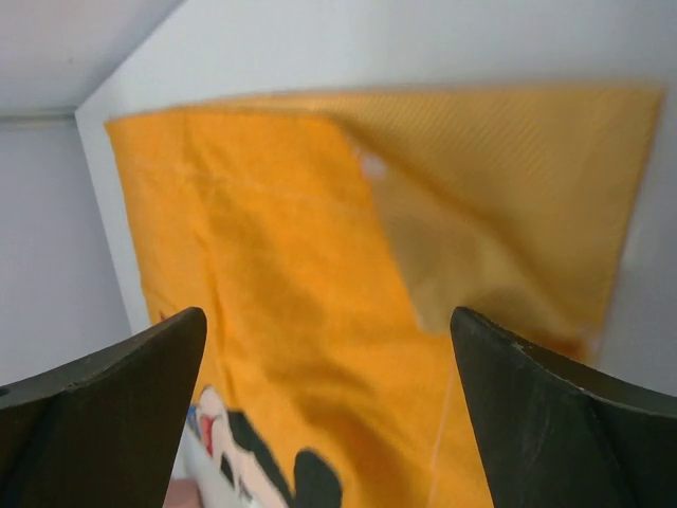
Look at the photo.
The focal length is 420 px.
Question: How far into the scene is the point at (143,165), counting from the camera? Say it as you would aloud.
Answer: Forty-four centimetres.

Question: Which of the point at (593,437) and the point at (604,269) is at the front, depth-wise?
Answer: The point at (593,437).

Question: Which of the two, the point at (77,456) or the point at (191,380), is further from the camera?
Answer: The point at (191,380).

